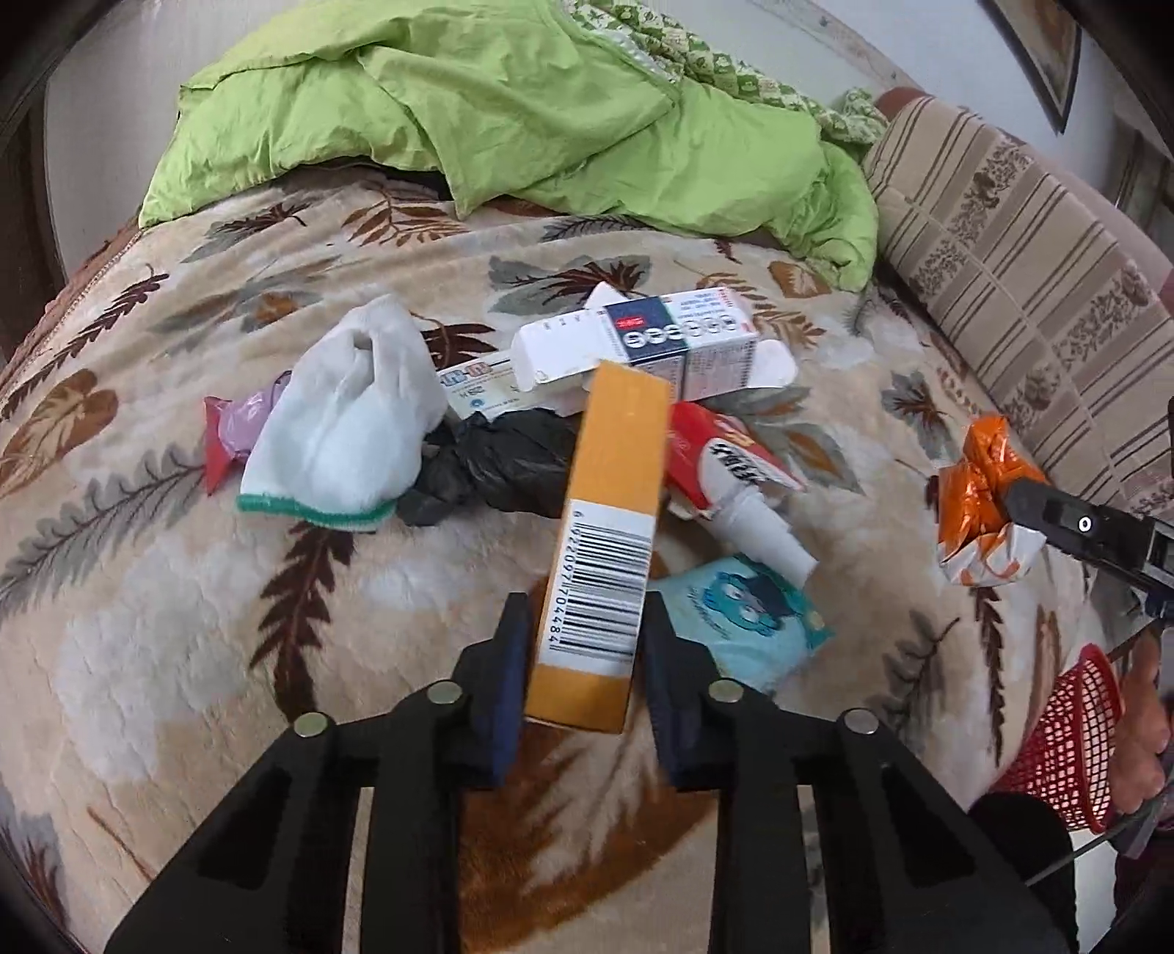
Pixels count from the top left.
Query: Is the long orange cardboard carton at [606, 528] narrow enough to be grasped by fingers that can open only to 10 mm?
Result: No
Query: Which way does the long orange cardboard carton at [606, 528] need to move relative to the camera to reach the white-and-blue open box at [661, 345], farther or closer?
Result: Farther
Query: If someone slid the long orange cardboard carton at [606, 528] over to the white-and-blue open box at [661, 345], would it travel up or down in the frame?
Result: Up
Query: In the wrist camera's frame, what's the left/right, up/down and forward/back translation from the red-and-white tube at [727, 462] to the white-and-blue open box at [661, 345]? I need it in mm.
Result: Left: 26 mm, then up: 51 mm, then forward: 6 mm
